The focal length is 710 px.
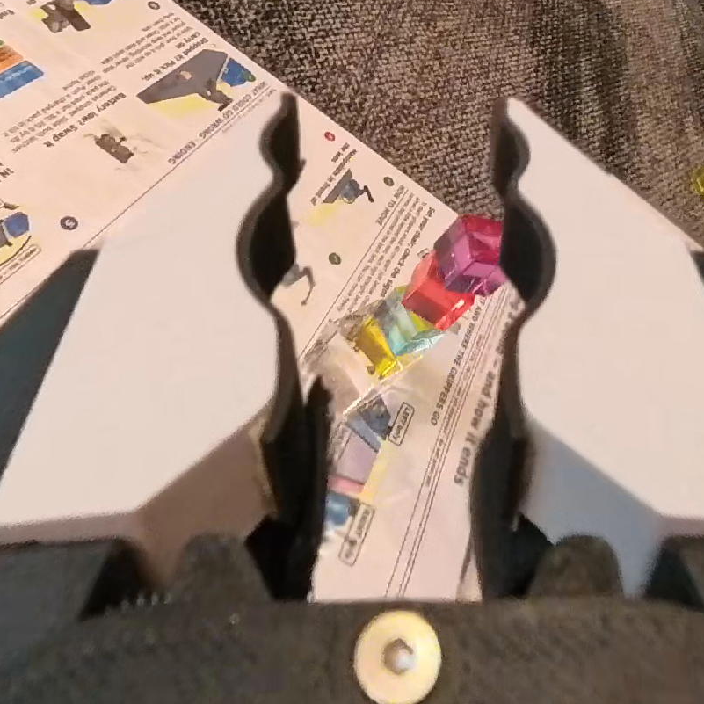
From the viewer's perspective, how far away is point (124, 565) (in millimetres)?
69

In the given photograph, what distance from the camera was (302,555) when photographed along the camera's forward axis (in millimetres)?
343

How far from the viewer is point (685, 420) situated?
2.89 inches

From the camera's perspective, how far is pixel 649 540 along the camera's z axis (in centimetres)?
6.8

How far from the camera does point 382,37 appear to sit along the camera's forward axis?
561 millimetres

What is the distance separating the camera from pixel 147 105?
0.418 m
